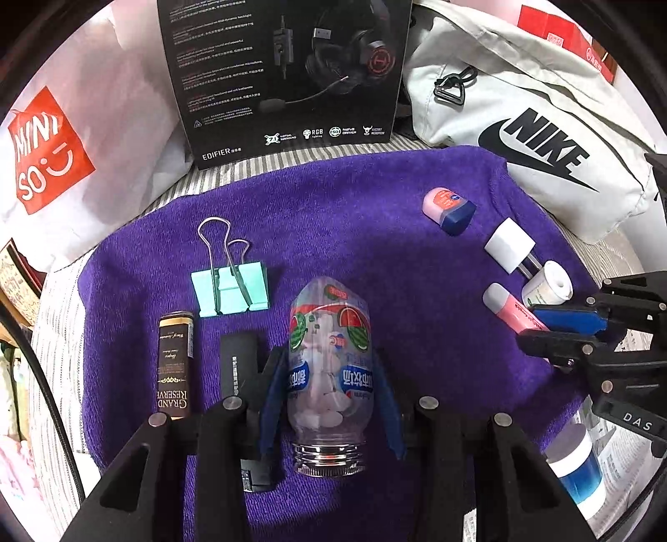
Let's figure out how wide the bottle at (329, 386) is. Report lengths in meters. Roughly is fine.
About 0.03m.

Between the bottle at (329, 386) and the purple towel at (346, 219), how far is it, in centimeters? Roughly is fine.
roughly 12cm

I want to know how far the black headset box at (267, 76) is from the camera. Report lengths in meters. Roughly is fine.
It's roughly 0.16m from the lens.

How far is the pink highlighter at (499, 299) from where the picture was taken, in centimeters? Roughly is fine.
13cm or so.

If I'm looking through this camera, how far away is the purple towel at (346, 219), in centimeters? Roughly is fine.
Close to 17cm.

